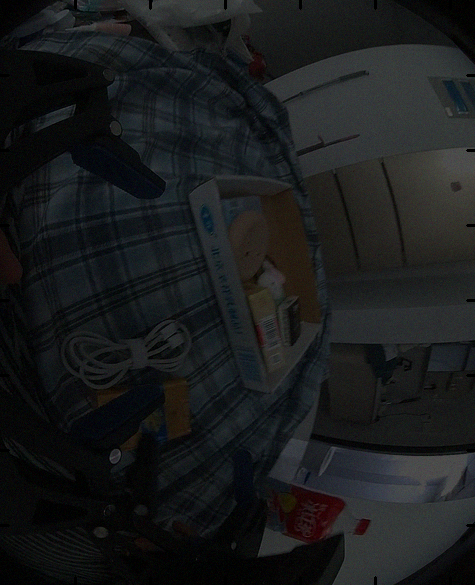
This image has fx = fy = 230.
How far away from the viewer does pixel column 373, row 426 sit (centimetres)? about 138.8 centimetres
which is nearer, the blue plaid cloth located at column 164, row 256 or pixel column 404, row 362 the blue plaid cloth located at column 164, row 256
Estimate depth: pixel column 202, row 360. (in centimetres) about 22.1 centimetres
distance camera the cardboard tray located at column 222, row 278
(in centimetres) about 22.0 centimetres
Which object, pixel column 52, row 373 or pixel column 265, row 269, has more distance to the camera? pixel column 265, row 269
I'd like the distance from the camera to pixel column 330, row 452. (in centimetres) about 176.6 centimetres
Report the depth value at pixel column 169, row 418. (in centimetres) about 16.3 centimetres
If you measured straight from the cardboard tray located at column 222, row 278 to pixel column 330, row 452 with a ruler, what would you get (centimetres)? about 256.7 centimetres
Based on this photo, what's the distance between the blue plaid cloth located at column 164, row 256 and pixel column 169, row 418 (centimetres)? about 14.3 centimetres
